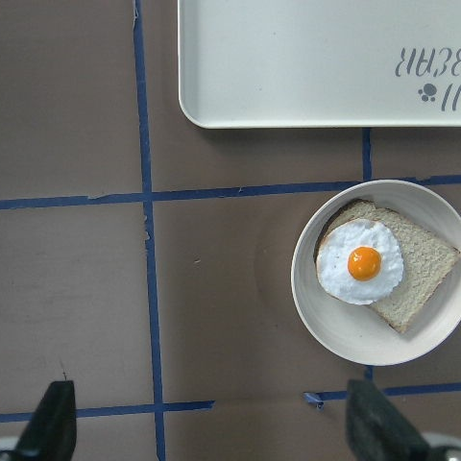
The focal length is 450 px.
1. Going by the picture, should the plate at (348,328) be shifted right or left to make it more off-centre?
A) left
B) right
B
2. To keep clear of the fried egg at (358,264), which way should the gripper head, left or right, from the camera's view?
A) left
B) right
A
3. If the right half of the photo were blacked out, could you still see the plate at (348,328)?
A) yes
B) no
B
